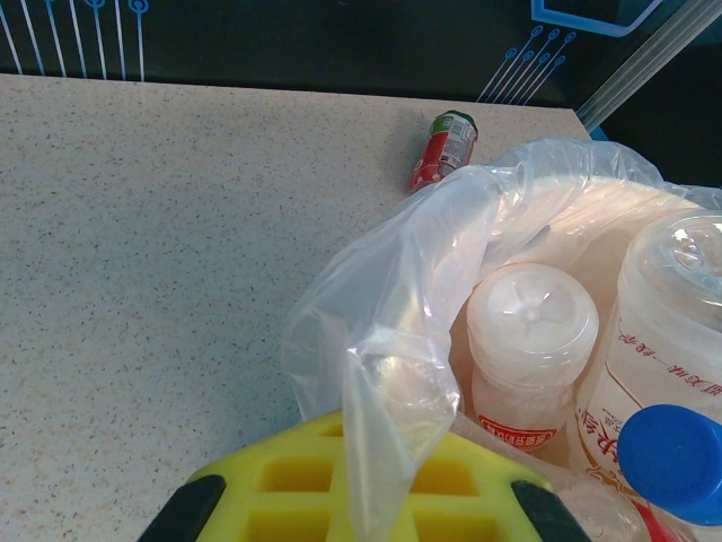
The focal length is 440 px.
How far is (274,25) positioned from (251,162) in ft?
0.505

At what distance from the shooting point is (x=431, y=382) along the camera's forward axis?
7.2 centimetres

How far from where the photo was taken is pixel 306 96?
1.866ft

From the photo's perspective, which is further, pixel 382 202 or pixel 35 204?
pixel 382 202

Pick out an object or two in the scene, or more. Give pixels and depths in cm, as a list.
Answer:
- bag liner [384, 294]: 8.5 cm
- table [169, 248]: 40.5 cm
- small bottle [447, 147]: 52.5 cm

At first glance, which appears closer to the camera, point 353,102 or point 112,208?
point 112,208

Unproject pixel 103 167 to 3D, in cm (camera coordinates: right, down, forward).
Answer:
(-24.8, -9.9, 41.9)

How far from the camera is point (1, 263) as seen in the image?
348 mm

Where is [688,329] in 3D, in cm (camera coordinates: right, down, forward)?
(10.9, 2.0, 14.5)

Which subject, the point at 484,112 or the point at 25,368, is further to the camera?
the point at 484,112

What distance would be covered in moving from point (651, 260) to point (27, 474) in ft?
1.260

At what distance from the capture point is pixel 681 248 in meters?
0.155

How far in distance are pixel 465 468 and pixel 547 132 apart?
79.3 centimetres

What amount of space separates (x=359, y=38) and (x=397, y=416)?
56.1cm

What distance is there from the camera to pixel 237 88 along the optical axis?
0.532 meters

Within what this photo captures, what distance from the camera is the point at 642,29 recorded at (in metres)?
0.698

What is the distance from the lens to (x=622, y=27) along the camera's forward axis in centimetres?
67.8

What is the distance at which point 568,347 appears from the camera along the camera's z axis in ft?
0.476
